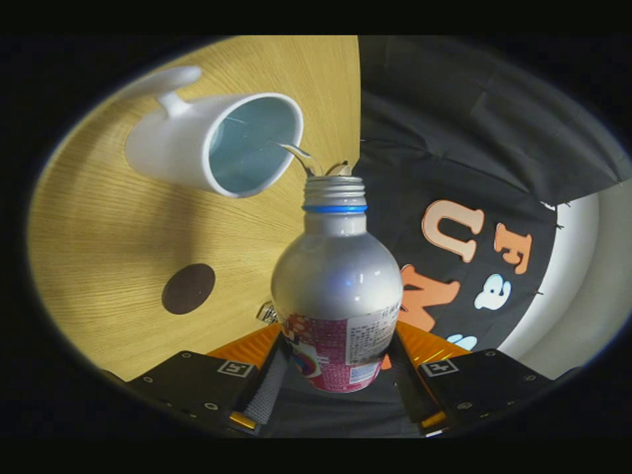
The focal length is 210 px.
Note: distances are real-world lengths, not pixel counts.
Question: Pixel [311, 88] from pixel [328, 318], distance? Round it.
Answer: 15 inches

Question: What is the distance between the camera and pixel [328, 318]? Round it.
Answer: 3 inches

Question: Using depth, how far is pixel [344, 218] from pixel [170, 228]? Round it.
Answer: 7 inches

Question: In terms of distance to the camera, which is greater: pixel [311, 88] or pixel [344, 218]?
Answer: pixel [311, 88]

